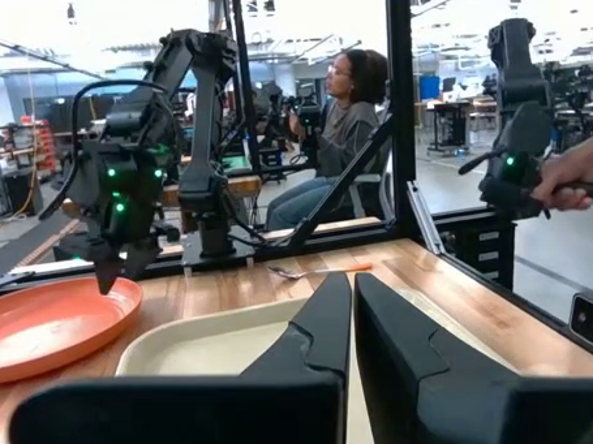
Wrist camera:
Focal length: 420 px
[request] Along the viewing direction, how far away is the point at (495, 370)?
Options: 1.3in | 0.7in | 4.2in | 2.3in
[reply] 2.3in
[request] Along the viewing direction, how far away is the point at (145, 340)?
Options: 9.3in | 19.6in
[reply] 19.6in
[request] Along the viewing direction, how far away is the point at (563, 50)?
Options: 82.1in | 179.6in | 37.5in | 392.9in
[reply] 179.6in
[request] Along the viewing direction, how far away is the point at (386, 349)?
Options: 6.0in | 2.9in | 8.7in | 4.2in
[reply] 2.9in
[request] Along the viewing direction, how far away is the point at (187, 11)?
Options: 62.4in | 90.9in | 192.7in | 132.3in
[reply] 192.7in
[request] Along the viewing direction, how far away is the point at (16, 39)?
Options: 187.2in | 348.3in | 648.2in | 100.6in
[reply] 187.2in
